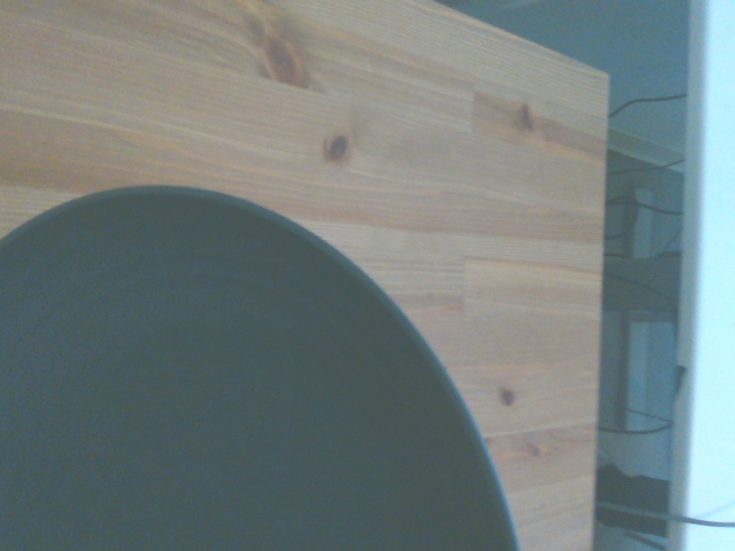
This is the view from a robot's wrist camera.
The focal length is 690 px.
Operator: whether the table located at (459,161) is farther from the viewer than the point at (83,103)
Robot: Yes
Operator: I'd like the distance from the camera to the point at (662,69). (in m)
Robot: The depth is 1.324 meters.
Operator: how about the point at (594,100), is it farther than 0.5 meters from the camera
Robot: Yes
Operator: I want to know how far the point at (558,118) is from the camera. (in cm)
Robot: Around 59.2 centimeters.
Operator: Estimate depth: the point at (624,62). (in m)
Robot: 1.302 meters, roughly.
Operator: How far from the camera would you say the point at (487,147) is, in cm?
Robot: 53.5 centimeters, roughly.
